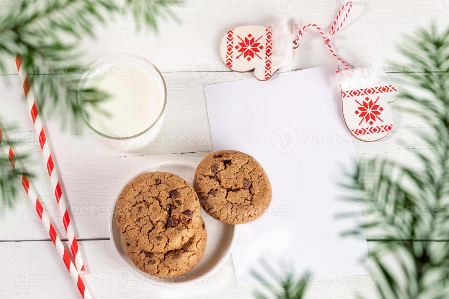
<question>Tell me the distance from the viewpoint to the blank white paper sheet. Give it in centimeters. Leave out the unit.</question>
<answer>42.3</answer>
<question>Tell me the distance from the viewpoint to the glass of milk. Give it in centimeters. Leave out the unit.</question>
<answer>38.2</answer>
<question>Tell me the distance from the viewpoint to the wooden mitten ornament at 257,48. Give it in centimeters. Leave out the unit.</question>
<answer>43.2</answer>
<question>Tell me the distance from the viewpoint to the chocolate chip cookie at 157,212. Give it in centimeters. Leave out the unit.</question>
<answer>36.6</answer>
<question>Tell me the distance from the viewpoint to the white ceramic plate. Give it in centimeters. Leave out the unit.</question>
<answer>40.7</answer>
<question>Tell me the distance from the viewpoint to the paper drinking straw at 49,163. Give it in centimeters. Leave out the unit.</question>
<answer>41.7</answer>
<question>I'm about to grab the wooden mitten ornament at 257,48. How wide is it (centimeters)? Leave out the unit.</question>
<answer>5.0</answer>
